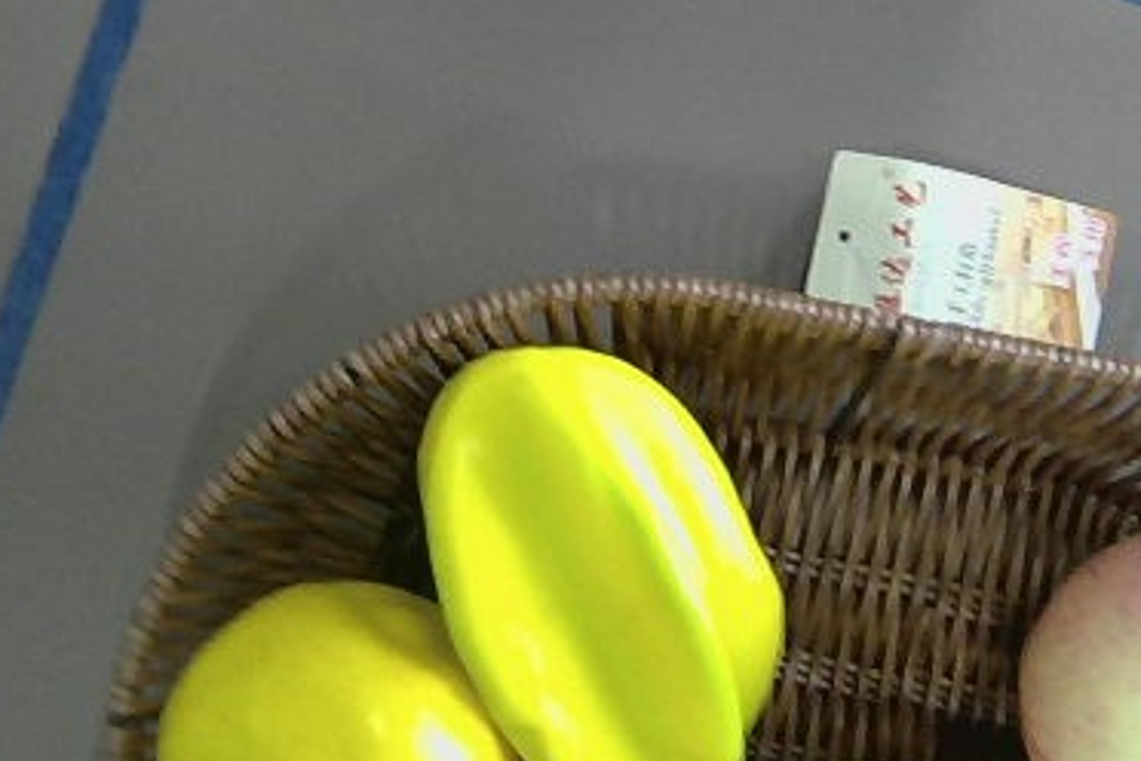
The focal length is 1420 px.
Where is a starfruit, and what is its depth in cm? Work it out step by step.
Position in the image: (611, 602)
Edges: (455, 637), (739, 507)
Size in pixels = √((739 - 455)² + (637 - 507)²) = 312 px
Real size ≈ 6.4 cm
Distance from the camera = focal length · real size / size in pixels = 1420 · 6.4 / 312 = 29.1 cm
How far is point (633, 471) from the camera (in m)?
0.282
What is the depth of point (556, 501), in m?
0.280
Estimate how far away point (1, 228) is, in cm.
34.7
